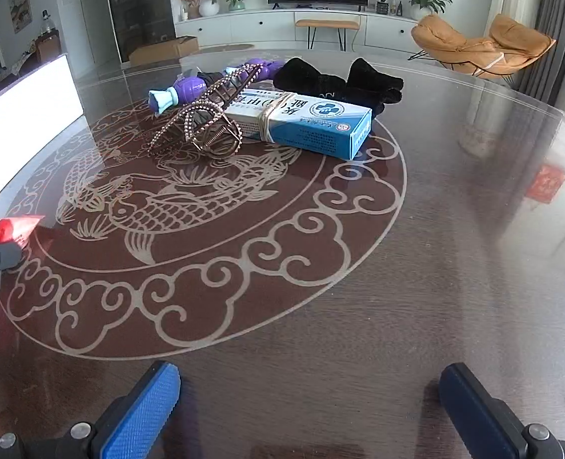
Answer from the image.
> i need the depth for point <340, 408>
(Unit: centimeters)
9.7 centimeters
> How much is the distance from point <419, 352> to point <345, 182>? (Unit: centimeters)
11.2 centimeters
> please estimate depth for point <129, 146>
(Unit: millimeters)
250 millimeters
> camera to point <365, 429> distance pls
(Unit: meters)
0.090 meters
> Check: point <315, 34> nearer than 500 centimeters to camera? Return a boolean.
true
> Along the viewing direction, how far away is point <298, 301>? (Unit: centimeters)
13.1 centimeters
